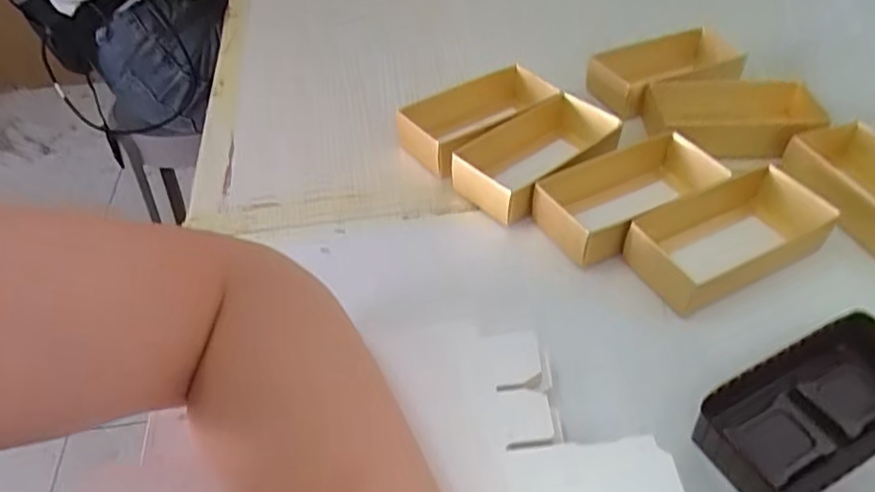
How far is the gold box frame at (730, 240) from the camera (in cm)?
37.5
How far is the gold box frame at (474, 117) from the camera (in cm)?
47.6
